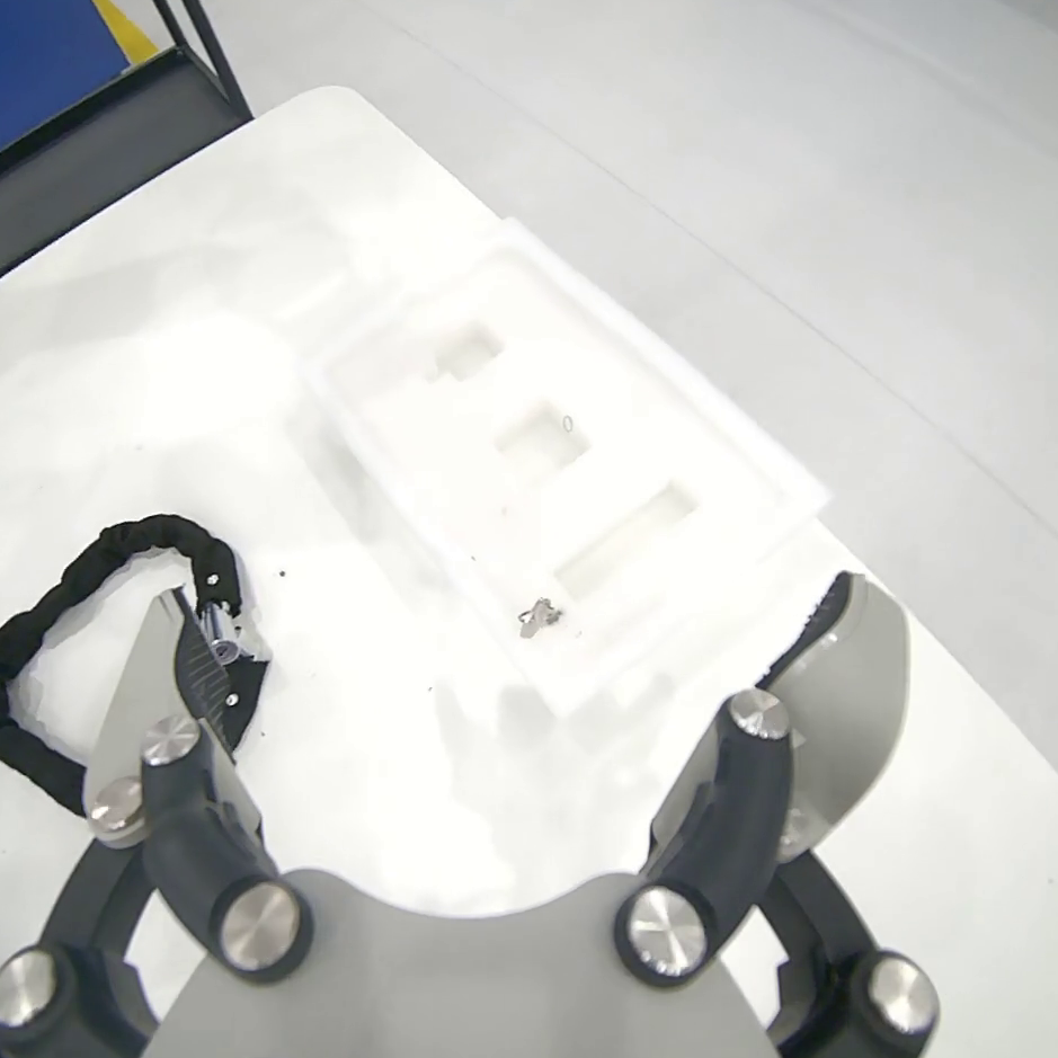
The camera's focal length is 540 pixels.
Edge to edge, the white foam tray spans 202 millimetres.
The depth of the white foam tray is 347 millimetres.
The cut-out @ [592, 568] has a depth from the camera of 322 millimetres.
